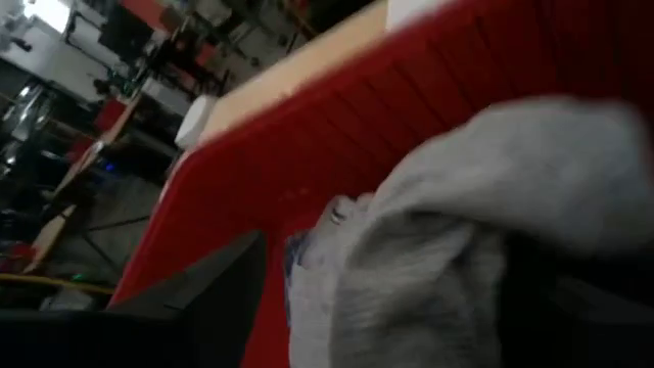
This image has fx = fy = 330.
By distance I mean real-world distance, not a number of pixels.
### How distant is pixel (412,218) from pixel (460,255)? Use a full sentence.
A straight line from pixel (460,255) to pixel (412,218) would be 1.5 centimetres long.

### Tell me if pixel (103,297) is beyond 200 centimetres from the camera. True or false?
False.

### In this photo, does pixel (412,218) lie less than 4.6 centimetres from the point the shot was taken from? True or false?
False.

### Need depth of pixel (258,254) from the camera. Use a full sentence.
The distance from the camera to pixel (258,254) comes out to 9.5 centimetres.

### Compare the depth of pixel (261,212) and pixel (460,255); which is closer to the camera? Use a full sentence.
Between pixel (261,212) and pixel (460,255), the lens is nearest to pixel (460,255).

